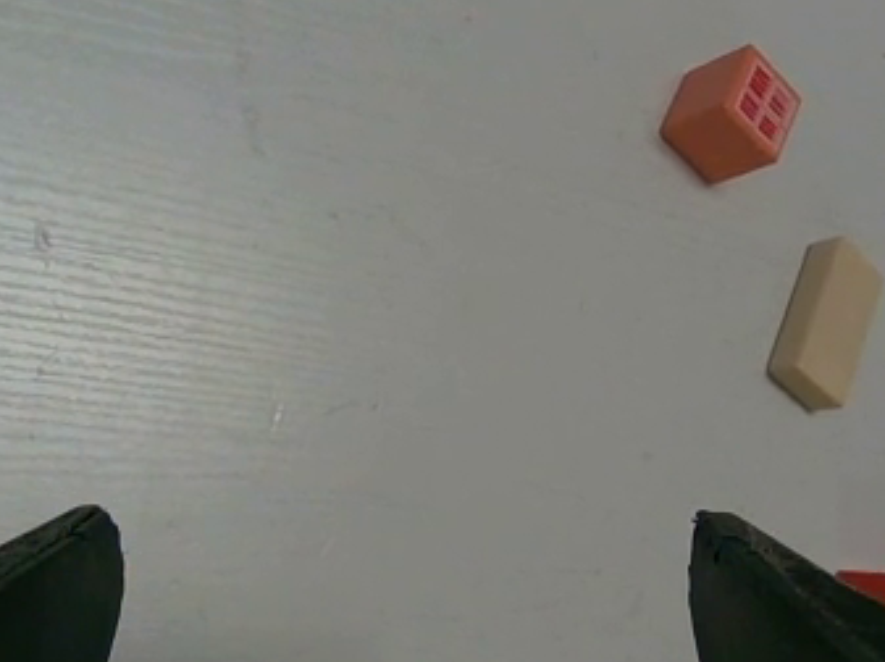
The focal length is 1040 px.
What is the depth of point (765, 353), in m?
0.38
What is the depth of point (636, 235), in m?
0.35
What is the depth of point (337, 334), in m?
0.29
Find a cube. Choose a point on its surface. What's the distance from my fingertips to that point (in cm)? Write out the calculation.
Where the fingertips would meet: pixel (400, 533), depth ≈ 14.9 cm
Cube: pixel (733, 109), depth ≈ 33.7 cm
Ahead = object depth - fingertip depth = 33.7 - 14.9 = 18.8 cm
Right of the fingertips ≈ 10.3 cm
Down from the fingertips ≈ -11.8 cm
Straight-line distance = sqrt(ahead^2 + right^2 + down^2) = sqrt(18.8^2 + 10.3^2 + (-11.8)^2) = 24.5 cm
